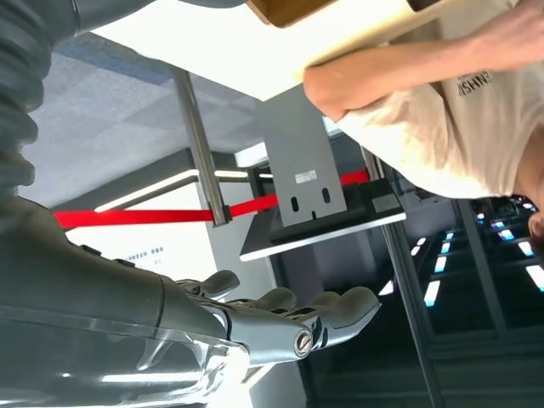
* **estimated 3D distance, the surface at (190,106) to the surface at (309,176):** 27.1 inches
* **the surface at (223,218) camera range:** 57.7 inches
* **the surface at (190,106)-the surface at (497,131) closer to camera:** The surface at (497,131)
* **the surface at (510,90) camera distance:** 23.0 inches
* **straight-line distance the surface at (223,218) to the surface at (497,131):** 41.5 inches
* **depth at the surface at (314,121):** 44.3 inches
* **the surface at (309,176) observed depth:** 43.7 inches
